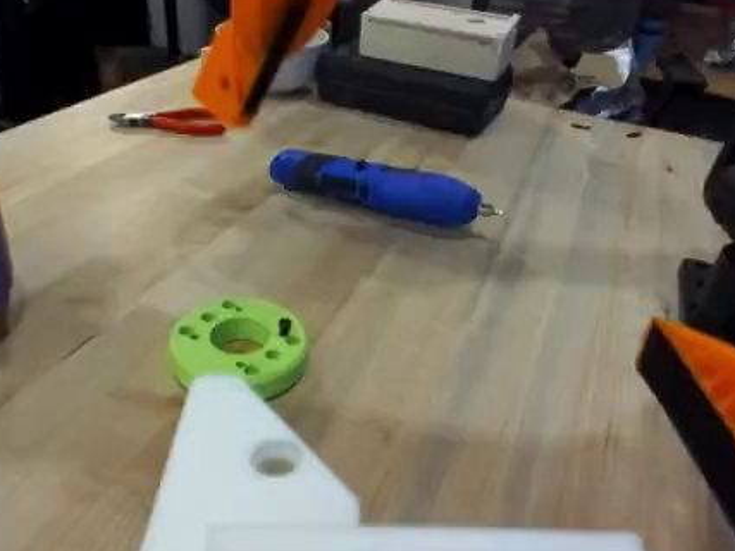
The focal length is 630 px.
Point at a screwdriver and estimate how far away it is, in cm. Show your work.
Pixel: (376, 183)
Edge pixels: (269, 163), (481, 209)
Apparent size = sqrt((481 - 269)^2 + (209 - 163)^2) = 217 px
Physical size: about 20.9 cm
Depth = focal length * physical size / apparent size = 630 * 20.9 / 217 = 60.7 cm
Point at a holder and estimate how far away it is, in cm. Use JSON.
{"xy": [198, 350], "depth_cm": 39.2}
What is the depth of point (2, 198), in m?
0.568
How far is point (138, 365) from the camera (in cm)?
40.6
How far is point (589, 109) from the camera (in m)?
1.010
